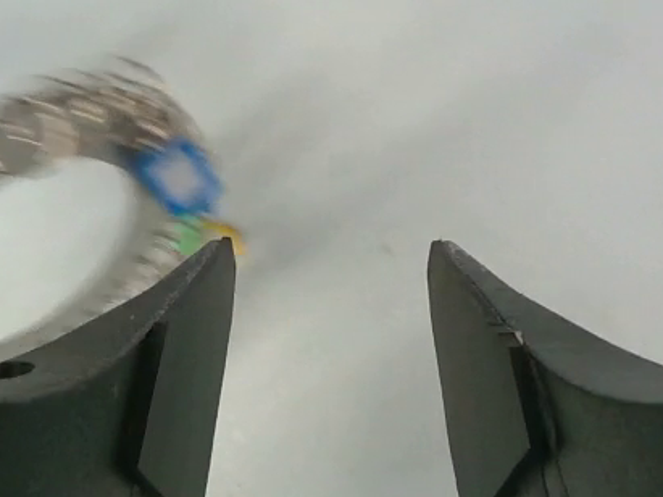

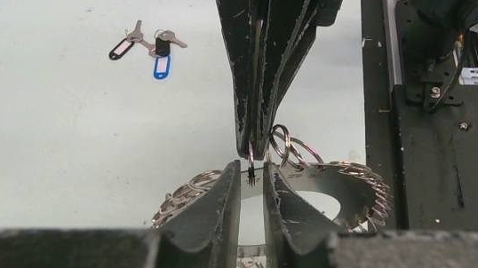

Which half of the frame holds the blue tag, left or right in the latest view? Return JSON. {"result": "left"}
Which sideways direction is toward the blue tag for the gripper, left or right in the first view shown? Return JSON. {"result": "left"}
